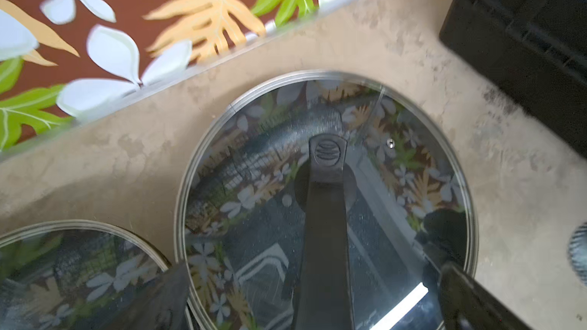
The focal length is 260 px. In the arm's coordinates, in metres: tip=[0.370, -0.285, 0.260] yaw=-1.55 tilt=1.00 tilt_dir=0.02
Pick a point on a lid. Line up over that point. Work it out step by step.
Lid: pixel (388, 137)
Spot straight below the gripper: (316, 289)
Error right in the image ≈ 0.093 m
Error up in the image ≈ 0.156 m
Image right, in the arm's axes = (cos(yaw), sin(yaw)) = (cos(-1.55), sin(-1.55)) = (0.021, -1.000)
Image up, in the arm's axes = (-sin(yaw), cos(yaw)) = (1.000, 0.021)
Move = error right · image right + error up · image up = 0.093 · (0.021, -1.000) + 0.156 · (1.000, 0.021) = (0.158, -0.090) m
Target = tip + move = (0.370, -0.285) + (0.158, -0.090) = (0.528, -0.375) m
Length of the move = √(0.158² + (-0.090)²) = 0.182 m
Lined up to begin with (within 0.02 m)? 0.182 ≥ 0.02, so no
